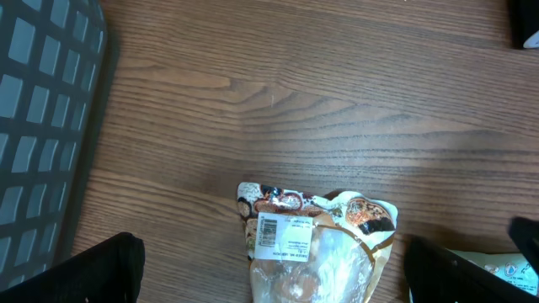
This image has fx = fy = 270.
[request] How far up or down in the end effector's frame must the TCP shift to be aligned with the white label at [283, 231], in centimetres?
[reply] 9.6 centimetres down
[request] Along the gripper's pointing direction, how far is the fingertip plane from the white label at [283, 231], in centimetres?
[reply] 11.4 centimetres
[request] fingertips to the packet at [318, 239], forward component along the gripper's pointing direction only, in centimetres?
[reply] 11.6 centimetres
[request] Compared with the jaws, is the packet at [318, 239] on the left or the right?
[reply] Right
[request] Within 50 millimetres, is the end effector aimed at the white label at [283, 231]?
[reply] No
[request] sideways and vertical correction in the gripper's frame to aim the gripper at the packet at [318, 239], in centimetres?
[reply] 4.4 centimetres right / 10.7 centimetres down
